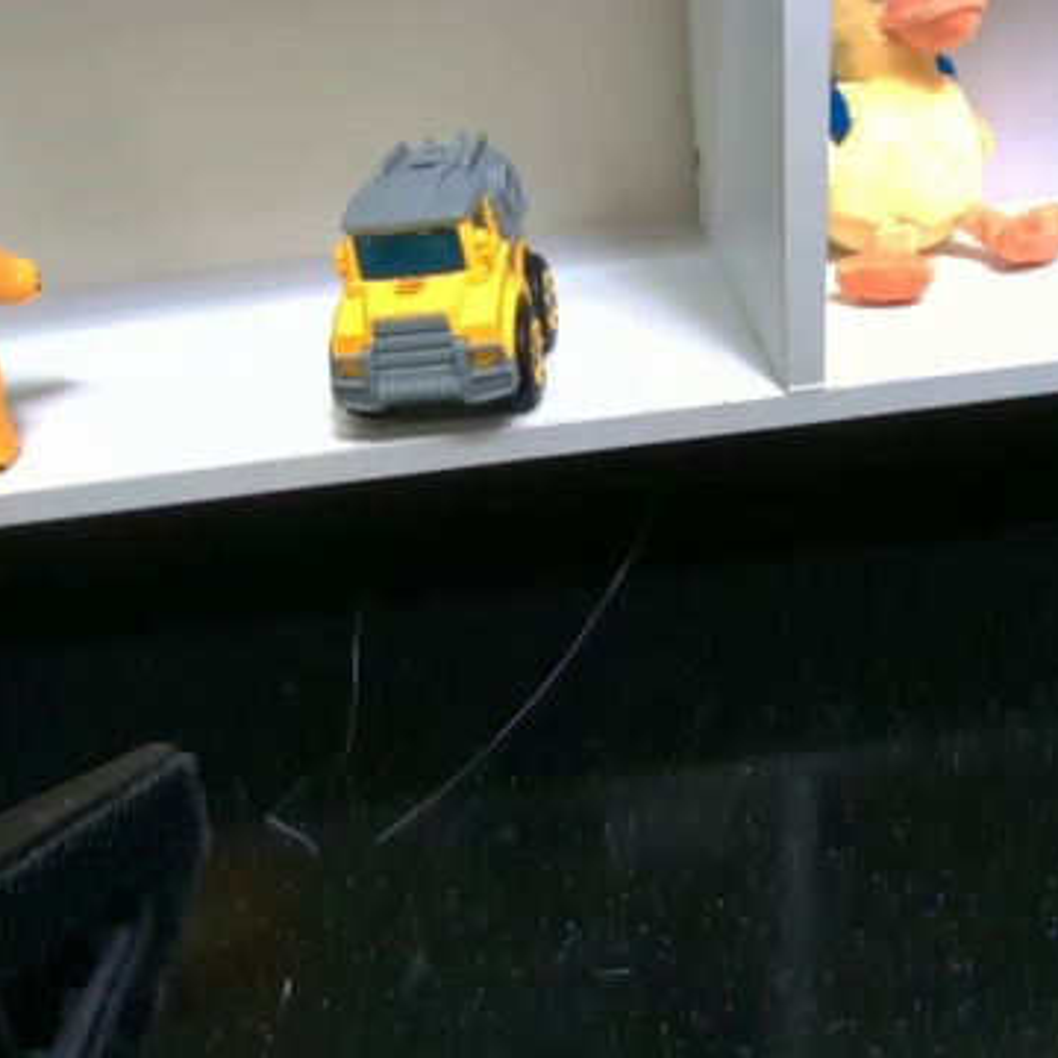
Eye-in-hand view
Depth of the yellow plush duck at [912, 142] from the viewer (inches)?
~13.4 inches
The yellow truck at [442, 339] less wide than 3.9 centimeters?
No
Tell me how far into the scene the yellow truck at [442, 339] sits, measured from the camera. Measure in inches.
~10.9 inches
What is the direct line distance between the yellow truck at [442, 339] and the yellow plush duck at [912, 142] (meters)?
~0.189 meters
